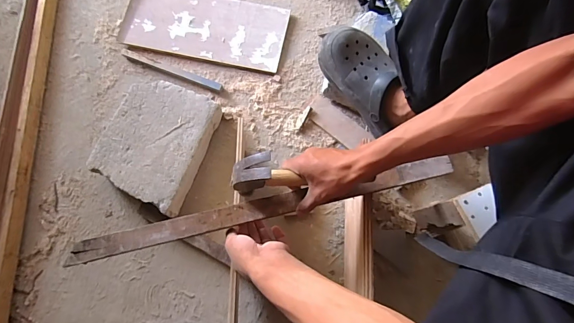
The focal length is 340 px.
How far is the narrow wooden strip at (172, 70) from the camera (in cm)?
81.3
